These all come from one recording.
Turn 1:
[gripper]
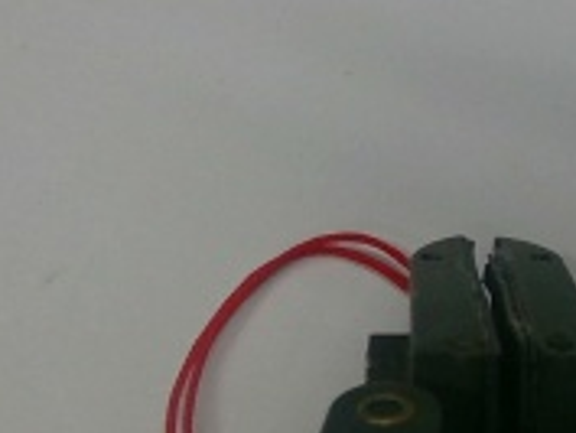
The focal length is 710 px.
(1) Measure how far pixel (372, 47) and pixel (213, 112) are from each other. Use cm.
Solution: Roughly 3.3 cm.
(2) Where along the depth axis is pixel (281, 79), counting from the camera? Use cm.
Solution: It's roughly 13.9 cm from the lens.
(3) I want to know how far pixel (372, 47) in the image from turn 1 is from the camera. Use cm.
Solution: Looks like 13.6 cm.
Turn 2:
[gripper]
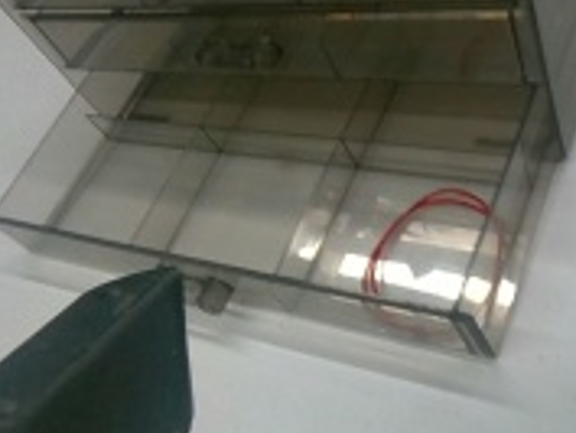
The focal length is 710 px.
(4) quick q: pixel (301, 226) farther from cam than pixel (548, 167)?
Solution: yes
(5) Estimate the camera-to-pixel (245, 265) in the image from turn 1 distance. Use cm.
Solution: Depth: 12.6 cm.
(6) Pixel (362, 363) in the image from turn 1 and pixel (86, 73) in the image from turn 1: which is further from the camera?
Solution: Pixel (86, 73) in the image from turn 1 is the more distant one.
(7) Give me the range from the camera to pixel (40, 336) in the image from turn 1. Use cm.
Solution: 13.1 cm, roughly.
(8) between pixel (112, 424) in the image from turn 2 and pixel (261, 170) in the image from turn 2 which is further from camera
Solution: It would be pixel (261, 170) in the image from turn 2.
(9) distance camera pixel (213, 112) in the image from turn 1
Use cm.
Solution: Pixel (213, 112) in the image from turn 1 sits about 14.0 cm away.
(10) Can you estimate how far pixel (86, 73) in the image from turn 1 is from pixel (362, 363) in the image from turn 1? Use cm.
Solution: Roughly 8.3 cm.
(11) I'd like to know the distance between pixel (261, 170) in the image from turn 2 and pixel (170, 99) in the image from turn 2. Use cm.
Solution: Just about 7.6 cm.
